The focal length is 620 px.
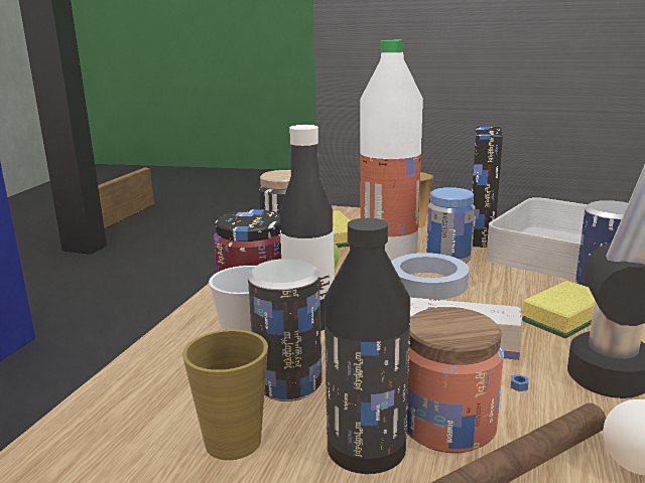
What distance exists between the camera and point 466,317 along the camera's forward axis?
52.1 centimetres

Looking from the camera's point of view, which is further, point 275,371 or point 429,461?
point 275,371

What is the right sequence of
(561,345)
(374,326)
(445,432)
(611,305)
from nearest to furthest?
(374,326) → (445,432) → (611,305) → (561,345)

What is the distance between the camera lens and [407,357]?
1.551ft

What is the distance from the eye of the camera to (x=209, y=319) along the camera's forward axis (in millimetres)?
745

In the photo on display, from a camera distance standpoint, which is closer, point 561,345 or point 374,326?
point 374,326

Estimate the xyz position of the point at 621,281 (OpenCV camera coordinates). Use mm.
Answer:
(262, 35, 540)

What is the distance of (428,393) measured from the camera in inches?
19.26

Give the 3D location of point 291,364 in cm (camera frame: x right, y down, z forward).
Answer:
(-2.8, 11.3, 56.3)

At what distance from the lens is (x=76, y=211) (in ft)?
9.00

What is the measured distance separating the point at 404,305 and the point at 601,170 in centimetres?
82.1

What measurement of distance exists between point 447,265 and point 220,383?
46.2cm

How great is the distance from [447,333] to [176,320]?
0.37 meters

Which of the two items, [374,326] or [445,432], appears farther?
[445,432]

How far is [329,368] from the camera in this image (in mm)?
475

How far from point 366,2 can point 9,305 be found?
146.8 centimetres

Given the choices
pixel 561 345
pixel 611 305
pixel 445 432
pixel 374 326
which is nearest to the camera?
pixel 374 326

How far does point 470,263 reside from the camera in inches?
35.42

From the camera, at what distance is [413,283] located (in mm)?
784

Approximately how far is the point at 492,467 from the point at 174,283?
213.9 cm

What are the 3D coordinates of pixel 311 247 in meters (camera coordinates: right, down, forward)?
(-0.012, 0.006, 0.673)

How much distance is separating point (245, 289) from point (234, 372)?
9.27 inches

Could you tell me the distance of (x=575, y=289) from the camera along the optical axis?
2.424 ft
